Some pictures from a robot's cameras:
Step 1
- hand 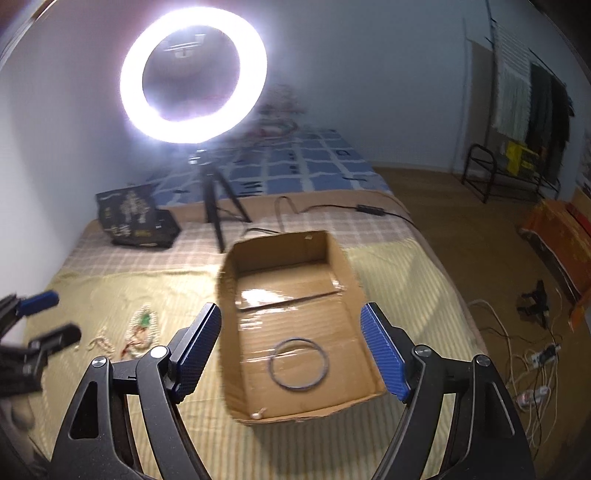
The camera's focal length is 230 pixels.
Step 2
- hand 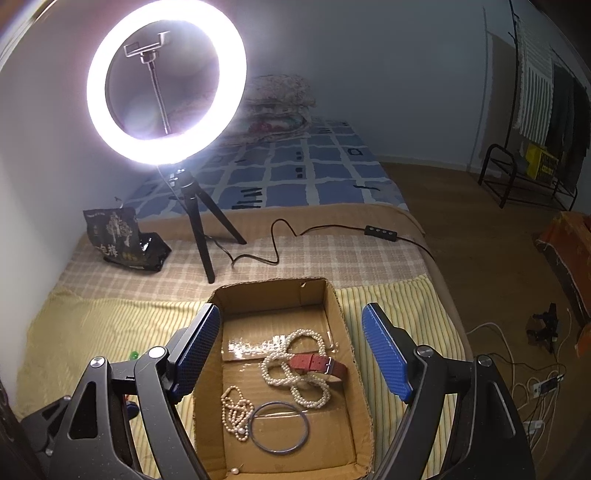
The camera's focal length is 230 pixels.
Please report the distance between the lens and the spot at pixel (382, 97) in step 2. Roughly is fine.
1198 millimeters from the camera.
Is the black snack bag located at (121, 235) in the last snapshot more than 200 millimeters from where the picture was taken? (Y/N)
Y
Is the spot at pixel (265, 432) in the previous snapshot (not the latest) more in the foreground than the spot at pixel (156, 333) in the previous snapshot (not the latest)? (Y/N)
Y
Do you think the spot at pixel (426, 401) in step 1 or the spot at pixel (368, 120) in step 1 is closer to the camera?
The spot at pixel (426, 401) in step 1 is in front.
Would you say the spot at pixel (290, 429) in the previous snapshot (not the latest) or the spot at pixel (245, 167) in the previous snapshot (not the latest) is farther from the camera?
The spot at pixel (245, 167) in the previous snapshot (not the latest) is the more distant one.
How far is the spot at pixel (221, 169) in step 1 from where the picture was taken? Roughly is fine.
That's 840 millimeters.
